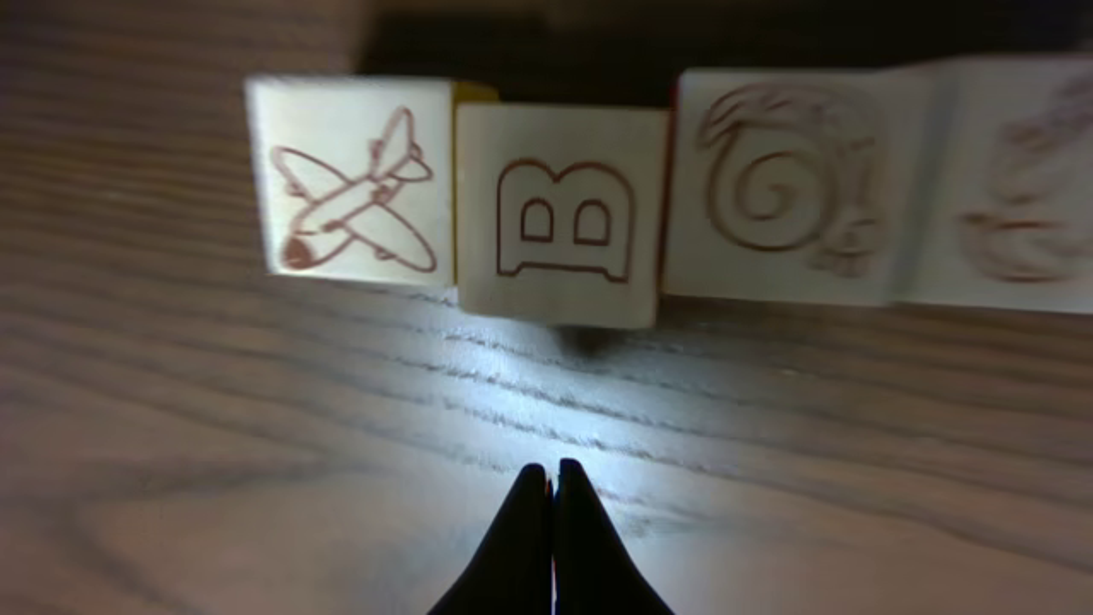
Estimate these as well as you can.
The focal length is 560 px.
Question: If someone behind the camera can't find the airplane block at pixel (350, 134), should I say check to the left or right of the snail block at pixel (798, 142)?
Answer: Left

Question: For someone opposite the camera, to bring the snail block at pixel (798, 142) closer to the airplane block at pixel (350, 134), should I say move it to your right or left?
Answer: Right

